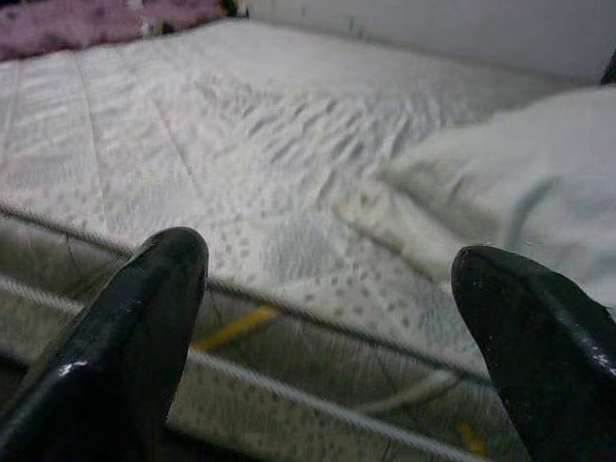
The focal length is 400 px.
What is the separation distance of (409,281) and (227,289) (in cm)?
16.5

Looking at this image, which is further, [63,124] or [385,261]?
[63,124]

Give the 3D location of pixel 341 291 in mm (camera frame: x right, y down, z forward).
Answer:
(29, 52, 343)

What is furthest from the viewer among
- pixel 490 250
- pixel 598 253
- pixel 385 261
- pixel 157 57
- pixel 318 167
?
pixel 157 57

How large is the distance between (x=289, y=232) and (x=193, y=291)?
1.015 feet

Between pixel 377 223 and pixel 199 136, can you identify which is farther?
pixel 199 136

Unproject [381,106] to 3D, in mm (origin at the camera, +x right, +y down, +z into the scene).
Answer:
(148, -253, 801)

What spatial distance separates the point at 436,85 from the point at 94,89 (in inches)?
31.19

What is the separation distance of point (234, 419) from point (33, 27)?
0.949 metres

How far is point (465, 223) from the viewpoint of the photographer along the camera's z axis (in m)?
0.351

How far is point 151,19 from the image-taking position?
1088mm

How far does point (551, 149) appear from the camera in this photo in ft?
1.066

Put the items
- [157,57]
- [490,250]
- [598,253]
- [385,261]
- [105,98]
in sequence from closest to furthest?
[490,250] < [598,253] < [385,261] < [105,98] < [157,57]

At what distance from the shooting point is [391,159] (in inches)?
23.31

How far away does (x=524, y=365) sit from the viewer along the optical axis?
7.2cm

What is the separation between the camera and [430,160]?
1.270 feet

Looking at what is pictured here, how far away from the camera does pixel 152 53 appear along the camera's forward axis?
0.930 m

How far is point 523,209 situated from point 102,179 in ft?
1.395

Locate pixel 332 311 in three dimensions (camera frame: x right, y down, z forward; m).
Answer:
(0.020, 0.066, 0.323)

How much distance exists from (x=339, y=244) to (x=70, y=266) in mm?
251

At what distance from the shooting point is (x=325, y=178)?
20.08 inches

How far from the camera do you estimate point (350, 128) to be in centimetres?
67.2

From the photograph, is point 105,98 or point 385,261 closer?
point 385,261
